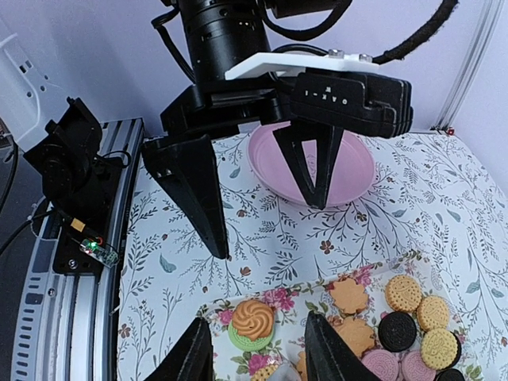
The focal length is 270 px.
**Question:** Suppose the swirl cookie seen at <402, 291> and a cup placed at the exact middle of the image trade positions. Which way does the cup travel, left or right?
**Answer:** right

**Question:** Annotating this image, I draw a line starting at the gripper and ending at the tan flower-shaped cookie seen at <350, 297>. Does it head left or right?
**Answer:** right

